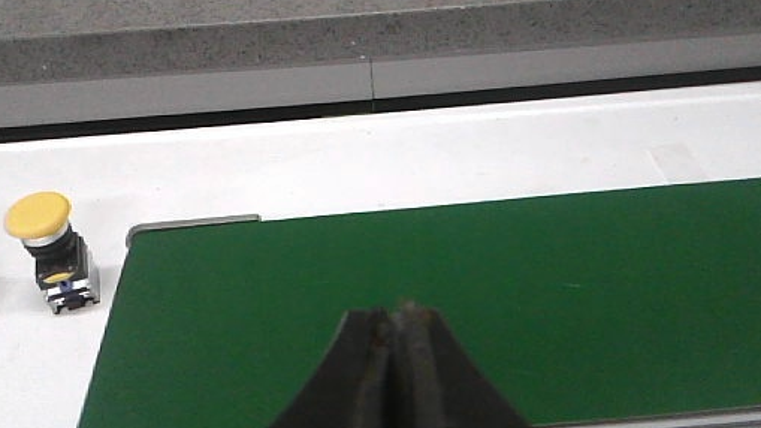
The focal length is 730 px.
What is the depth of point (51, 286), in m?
0.461
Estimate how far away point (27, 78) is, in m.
0.592
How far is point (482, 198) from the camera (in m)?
0.543
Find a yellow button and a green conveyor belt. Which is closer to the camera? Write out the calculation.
Yellow button: pixel (38, 216), depth ≈ 44.2 cm
Green conveyor belt: pixel (706, 297), depth ≈ 37.6 cm
Depths: 37.6 < 44.2
Closer: green conveyor belt
